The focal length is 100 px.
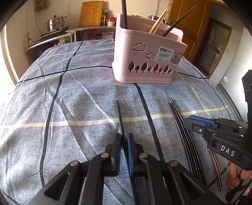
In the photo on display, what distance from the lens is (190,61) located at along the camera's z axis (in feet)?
4.795

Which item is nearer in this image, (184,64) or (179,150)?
(179,150)

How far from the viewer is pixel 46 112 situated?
127 millimetres

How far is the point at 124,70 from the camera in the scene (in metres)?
0.188

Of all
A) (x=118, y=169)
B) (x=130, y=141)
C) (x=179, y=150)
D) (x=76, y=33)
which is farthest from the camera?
(x=76, y=33)

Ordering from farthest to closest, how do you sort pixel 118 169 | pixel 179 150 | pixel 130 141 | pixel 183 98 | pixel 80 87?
pixel 183 98 > pixel 80 87 > pixel 179 150 > pixel 130 141 > pixel 118 169

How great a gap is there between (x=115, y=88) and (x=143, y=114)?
0.235 feet

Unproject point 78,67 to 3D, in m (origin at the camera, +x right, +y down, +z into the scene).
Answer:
(-0.120, -0.091, 0.219)

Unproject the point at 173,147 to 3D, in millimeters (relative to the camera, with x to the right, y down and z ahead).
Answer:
(71, 65, 122)

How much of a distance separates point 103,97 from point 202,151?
203 mm

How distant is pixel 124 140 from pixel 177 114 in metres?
0.108

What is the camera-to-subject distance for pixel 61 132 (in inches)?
4.42

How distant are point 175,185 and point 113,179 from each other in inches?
2.91

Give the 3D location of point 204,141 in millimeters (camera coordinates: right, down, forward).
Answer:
(152, 70, 132)

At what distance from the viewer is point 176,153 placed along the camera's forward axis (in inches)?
4.57

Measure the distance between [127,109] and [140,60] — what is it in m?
0.096

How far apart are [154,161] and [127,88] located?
14.2cm

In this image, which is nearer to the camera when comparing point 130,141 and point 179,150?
point 130,141

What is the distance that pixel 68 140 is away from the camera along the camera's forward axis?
0.107 m

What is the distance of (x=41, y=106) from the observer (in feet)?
0.430

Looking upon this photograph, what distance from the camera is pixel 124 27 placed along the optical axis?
0.408 feet

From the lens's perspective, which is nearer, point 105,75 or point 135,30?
point 135,30

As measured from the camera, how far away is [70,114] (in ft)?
0.436
